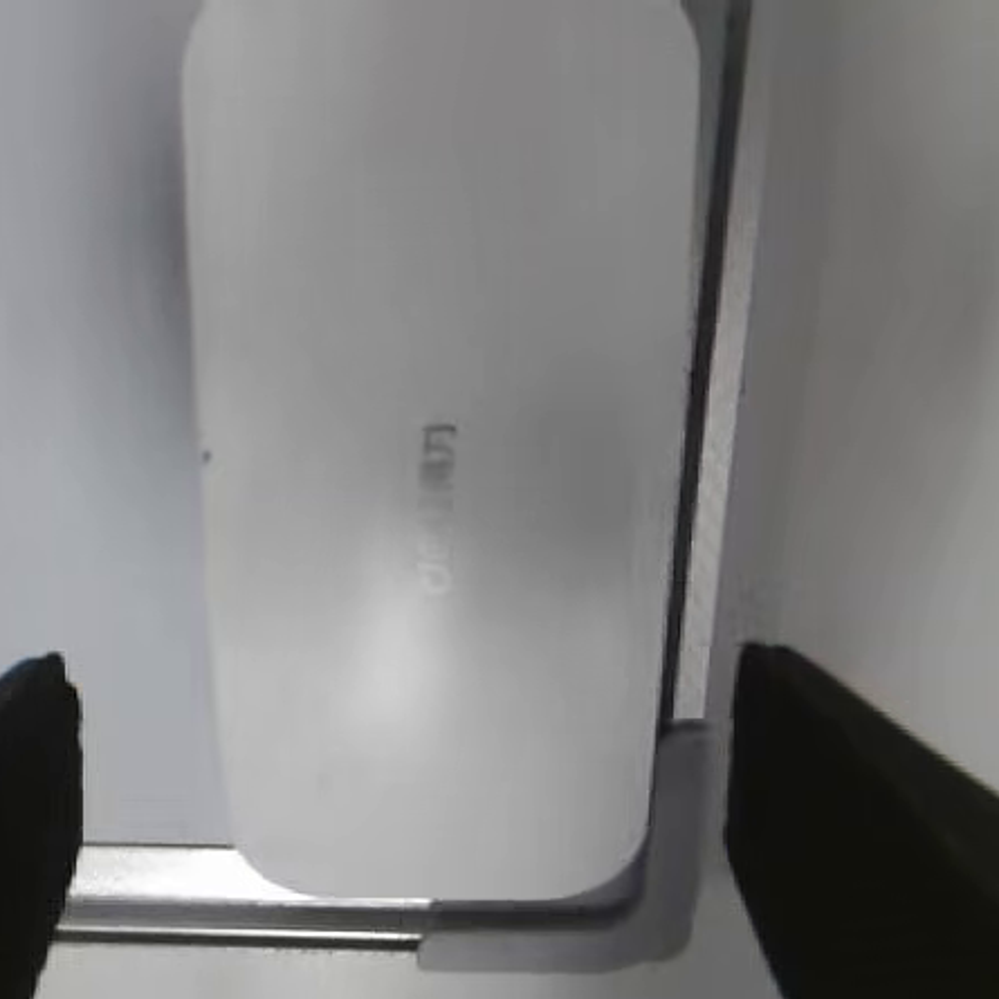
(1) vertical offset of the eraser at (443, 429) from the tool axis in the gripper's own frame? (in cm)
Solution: 2.0 cm up
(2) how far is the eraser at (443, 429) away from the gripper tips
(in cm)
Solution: Approximately 4.5 cm
